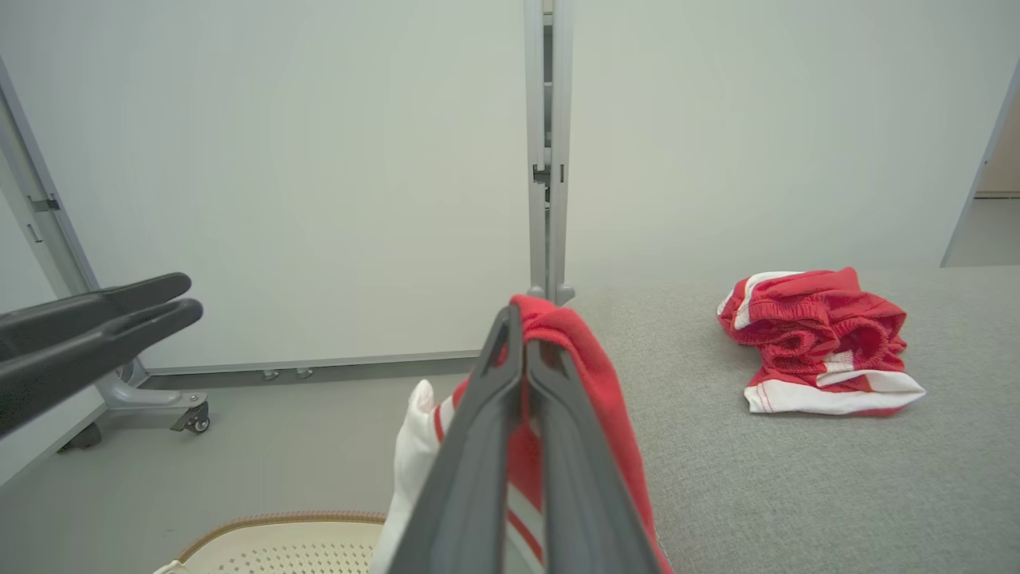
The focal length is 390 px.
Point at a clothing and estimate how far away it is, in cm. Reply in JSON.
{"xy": [819, 325], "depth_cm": 33.7}
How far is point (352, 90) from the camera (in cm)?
70.6
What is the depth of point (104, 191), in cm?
74.6
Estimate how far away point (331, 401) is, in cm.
90.3
